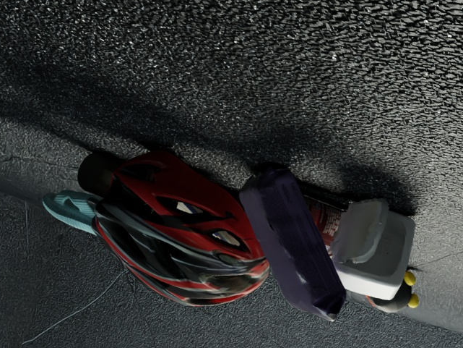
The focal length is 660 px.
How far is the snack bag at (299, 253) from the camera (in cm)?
85.0
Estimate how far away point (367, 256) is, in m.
0.783
